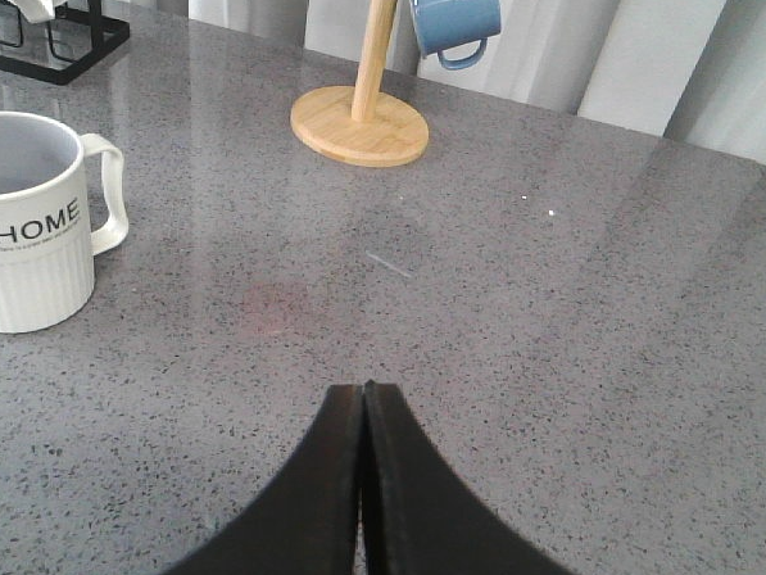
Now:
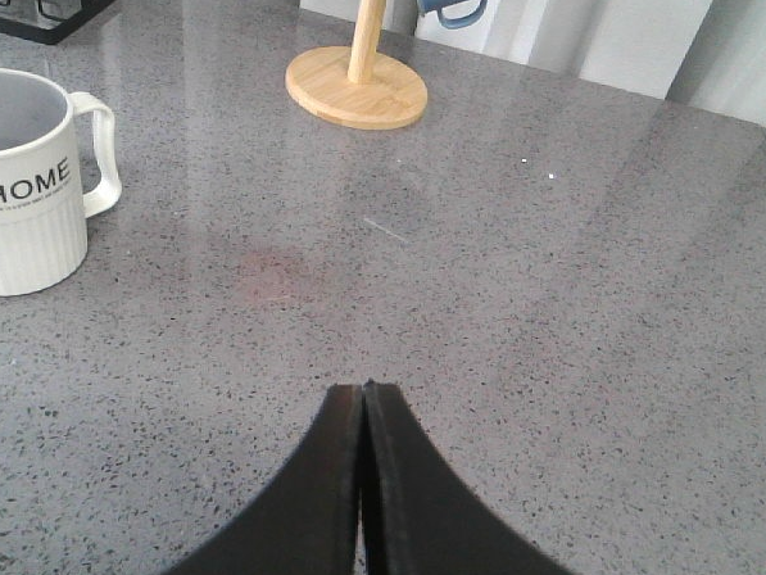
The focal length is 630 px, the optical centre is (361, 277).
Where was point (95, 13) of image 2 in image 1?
[105, 54]
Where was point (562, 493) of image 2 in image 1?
[566, 534]
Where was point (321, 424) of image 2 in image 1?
on the gripper
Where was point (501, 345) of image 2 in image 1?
[503, 383]
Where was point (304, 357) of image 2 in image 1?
[307, 394]
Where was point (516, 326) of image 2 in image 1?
[518, 363]
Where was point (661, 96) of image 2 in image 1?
[659, 134]
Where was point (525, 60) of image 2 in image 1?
[524, 99]
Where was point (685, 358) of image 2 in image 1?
[687, 396]
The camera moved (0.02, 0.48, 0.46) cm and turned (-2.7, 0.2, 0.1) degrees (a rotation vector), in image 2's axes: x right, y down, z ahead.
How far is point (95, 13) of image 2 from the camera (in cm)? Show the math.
Same point in image 1: (105, 54)
Lens distortion: small
Without the rotation = (105, 54) rotated by (2.7, -0.2, -0.1) degrees = (97, 20)
Disparity in y = 20 - 13 = 7 px, too small to triangulate
Estimated depth: about 60.1 cm
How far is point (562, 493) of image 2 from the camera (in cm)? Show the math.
Same point in image 1: (566, 534)
Lens distortion: small
Without the rotation = (566, 534) rotated by (2.7, -0.2, -0.1) degrees = (560, 499)
Disparity in y = 499 - 493 = 6 px, too small to triangulate
Estimated depth: about 32.6 cm
